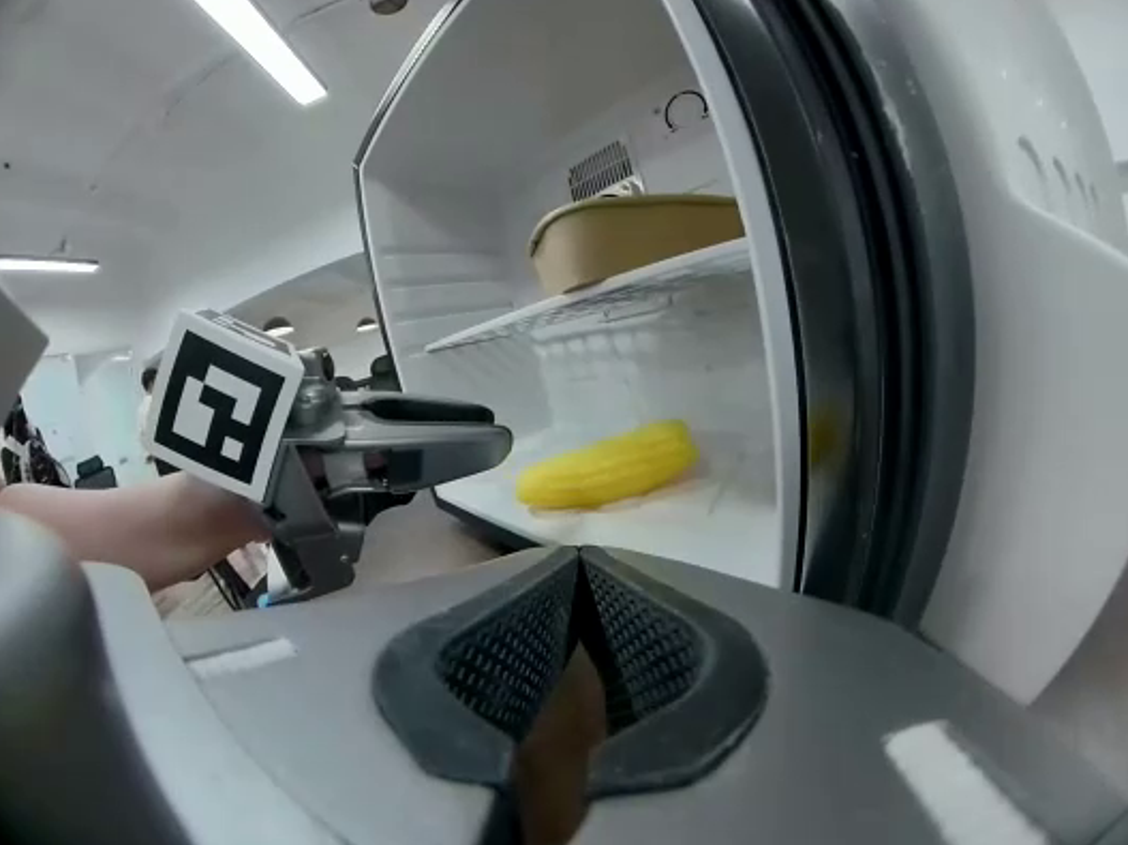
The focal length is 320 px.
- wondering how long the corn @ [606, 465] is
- About 153 mm
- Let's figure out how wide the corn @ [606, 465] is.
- About 53 mm
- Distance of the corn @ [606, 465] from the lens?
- About 254 mm
